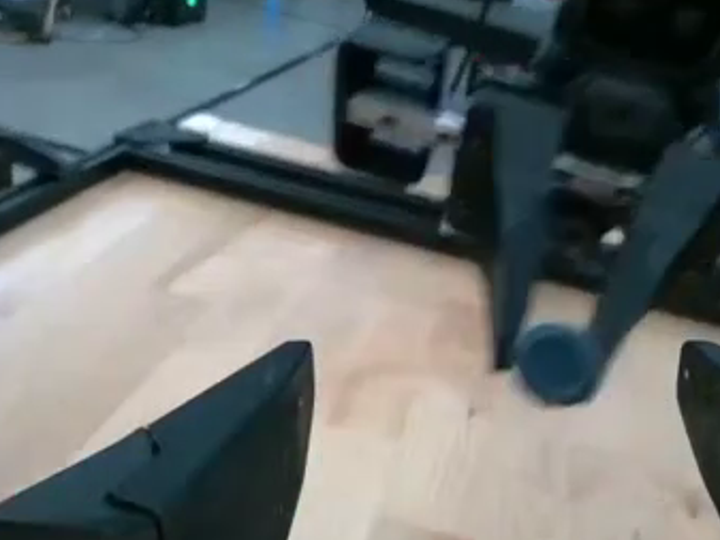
The surface at (377, 205) appears at a camera distance of 602 mm.
Looking through the camera, the surface at (381, 246) is about 567 mm away.
From the lens, the surface at (107, 154) is about 597 mm away.
The distance from the camera to the surface at (650, 357) comes out to 480 mm.
